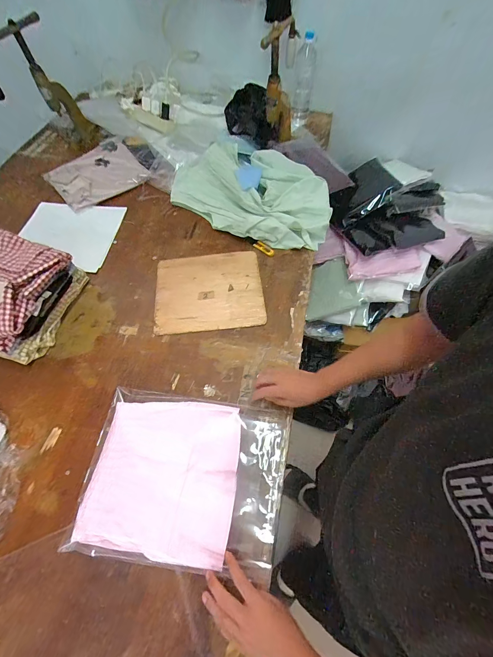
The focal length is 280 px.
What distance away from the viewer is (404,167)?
1143 mm

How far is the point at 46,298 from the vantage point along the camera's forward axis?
2.116 ft

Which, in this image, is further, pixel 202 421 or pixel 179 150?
pixel 179 150

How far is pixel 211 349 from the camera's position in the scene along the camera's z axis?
2.261ft

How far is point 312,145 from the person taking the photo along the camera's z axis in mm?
1061

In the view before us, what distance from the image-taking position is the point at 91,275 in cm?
79.4

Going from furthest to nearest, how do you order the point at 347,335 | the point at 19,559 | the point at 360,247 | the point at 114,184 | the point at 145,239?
the point at 347,335, the point at 360,247, the point at 114,184, the point at 145,239, the point at 19,559

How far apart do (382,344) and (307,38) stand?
3.659 ft

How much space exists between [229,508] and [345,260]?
3.301 ft

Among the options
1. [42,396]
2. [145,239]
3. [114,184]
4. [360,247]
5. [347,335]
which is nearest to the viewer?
[42,396]

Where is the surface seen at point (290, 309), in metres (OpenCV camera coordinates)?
(0.115, -0.051, 0.739)

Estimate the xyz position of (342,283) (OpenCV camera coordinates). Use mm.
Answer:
(391, -185, 1150)

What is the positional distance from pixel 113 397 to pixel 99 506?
0.21 m

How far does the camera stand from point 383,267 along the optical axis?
111.6 cm

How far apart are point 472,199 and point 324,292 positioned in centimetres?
81.4

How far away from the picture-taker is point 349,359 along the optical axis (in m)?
1.32

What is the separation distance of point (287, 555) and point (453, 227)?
4.806ft

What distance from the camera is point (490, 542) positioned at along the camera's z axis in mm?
200

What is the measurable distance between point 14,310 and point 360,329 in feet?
3.89

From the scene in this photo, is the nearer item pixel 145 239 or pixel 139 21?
pixel 145 239

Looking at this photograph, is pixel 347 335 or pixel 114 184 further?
pixel 347 335

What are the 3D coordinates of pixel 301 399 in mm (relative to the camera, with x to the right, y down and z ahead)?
(105, 135, 536)

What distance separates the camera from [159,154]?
100.5 cm
